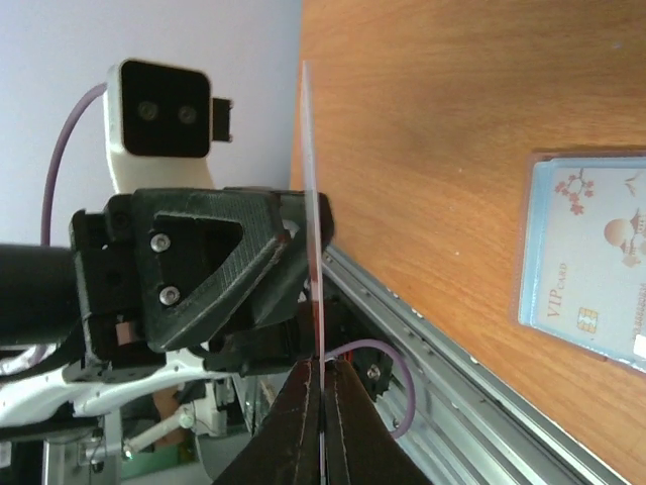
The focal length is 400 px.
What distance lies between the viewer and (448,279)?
0.303 metres

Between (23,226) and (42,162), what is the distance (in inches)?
3.92

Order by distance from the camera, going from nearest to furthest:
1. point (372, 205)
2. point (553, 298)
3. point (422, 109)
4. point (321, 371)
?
point (321, 371), point (553, 298), point (422, 109), point (372, 205)

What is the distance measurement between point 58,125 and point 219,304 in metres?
0.556

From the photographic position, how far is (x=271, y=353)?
383mm

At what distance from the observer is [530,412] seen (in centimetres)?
25.7

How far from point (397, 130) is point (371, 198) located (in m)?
0.075

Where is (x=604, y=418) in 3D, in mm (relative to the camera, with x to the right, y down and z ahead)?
(145, 92, 201)

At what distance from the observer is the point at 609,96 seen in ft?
0.628

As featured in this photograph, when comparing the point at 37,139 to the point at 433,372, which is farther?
the point at 37,139

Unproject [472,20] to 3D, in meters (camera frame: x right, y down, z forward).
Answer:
(0.104, -0.149, 0.267)

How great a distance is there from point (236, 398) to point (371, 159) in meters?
1.096

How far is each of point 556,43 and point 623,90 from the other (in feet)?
0.158

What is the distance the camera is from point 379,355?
384 millimetres

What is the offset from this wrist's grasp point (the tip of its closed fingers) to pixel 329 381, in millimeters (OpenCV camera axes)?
(1, -5, -14)

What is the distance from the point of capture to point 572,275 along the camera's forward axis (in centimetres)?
20.1

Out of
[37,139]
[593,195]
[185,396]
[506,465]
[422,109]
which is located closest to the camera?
[593,195]

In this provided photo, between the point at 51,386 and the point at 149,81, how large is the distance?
11.09 inches

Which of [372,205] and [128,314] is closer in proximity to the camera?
[128,314]

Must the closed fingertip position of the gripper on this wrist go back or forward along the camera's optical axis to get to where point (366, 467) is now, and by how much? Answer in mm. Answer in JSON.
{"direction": "back", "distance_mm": 43}

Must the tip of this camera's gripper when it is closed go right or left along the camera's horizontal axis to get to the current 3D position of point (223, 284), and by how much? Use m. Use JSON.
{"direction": "left", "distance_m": 0.032}

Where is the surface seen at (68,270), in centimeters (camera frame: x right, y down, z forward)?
(-13.4, 1.6, 21.0)

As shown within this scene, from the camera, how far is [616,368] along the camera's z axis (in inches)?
7.65

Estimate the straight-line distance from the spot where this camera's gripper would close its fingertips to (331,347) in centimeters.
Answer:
34.0

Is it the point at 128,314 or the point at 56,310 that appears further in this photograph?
the point at 56,310

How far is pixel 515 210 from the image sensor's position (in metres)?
0.245

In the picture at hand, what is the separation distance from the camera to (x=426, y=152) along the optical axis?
0.320 meters
